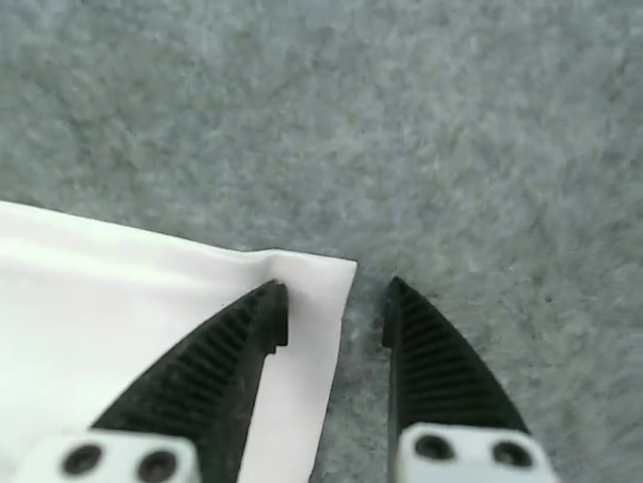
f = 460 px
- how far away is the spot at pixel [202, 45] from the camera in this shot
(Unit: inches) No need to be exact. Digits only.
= 4
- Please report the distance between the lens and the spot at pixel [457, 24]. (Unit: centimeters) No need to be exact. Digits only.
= 9
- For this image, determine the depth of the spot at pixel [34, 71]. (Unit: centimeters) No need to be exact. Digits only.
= 10
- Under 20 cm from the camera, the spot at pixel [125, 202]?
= Yes
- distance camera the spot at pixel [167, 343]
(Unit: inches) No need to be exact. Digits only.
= 5
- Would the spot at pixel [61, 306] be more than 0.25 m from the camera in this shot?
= No
